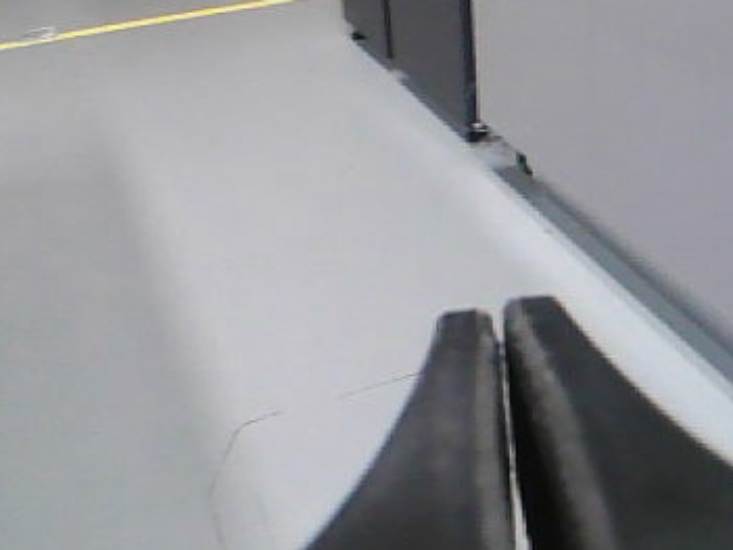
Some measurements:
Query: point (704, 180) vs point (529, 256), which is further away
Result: point (529, 256)
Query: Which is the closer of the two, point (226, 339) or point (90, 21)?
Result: point (226, 339)
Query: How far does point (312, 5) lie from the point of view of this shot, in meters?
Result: 3.14 m
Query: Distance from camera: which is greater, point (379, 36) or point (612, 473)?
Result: point (379, 36)
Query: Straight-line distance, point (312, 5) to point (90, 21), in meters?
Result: 0.68 m
